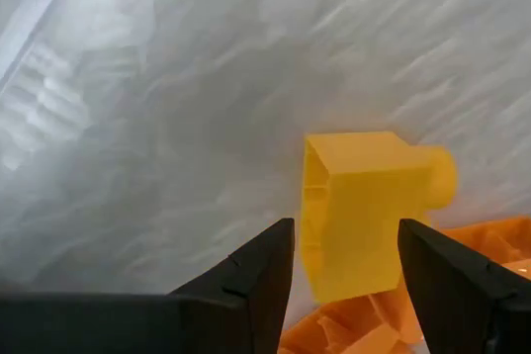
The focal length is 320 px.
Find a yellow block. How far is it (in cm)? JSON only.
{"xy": [376, 180], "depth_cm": 10.8}
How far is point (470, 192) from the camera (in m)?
0.171
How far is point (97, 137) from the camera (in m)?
0.108
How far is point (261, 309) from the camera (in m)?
0.069
